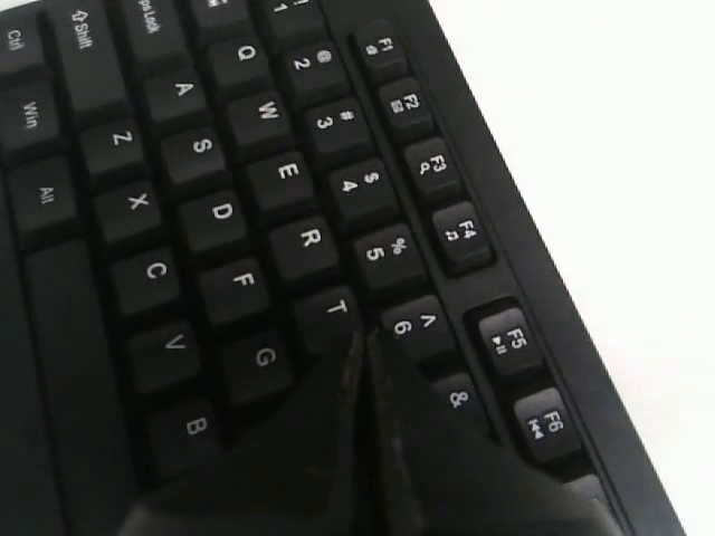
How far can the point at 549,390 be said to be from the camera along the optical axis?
0.404 ft

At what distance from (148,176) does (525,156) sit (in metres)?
0.106

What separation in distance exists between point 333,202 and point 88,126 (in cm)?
6.8

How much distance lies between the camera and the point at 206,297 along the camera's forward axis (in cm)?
13.0

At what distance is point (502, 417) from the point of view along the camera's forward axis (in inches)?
4.88

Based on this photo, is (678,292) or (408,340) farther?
(678,292)

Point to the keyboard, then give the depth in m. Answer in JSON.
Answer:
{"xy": [202, 146], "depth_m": 0.142}

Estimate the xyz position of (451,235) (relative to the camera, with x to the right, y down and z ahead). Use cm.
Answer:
(2.3, -0.3, 13.4)

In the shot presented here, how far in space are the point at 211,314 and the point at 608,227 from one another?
11.1 cm

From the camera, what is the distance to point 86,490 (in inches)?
4.68

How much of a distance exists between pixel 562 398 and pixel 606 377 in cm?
1.2

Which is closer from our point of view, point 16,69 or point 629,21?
point 16,69

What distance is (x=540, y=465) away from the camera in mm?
119

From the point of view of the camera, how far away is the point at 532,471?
65 millimetres

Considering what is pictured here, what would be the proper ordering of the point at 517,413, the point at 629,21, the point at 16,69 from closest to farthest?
1. the point at 517,413
2. the point at 16,69
3. the point at 629,21

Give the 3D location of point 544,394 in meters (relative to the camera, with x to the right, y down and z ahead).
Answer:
(0.042, 0.033, 0.123)

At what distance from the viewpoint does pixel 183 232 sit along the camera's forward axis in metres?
0.135

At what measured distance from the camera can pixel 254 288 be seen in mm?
131
